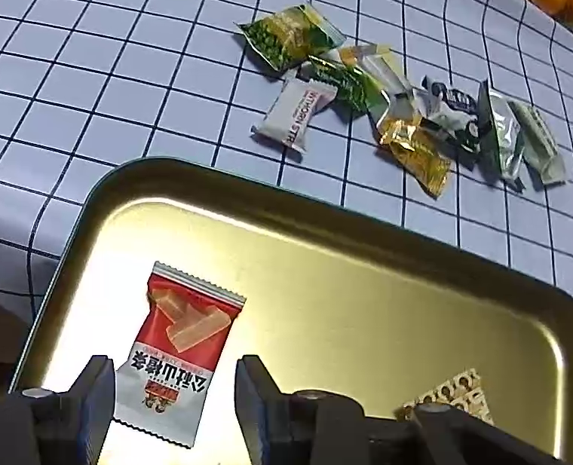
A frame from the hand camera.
The 3D distance between the spot at <47, 270> and the gold metal tray seen at <325, 212> comes to 5.8 inches.
Looking through the camera, the red-and-white snack packet seen at <177, 349> is about 9.8 inches away.
The gold metal tray seen at <325, 212> sits 11.2 inches from the camera.
The distance from the camera to the spot at <47, 270> is 10.8 inches.
In camera coordinates, the spot at <530, 333> has a depth of 12.8 inches.
Measured from the camera, the spot at <513, 64> is 18.2 inches away.
Of the two, the spot at <407, 245> and the spot at <304, 147>, the one nearest the camera is the spot at <407, 245>.
The z-distance from the camera to the spot at <145, 252> is 10.8 inches.
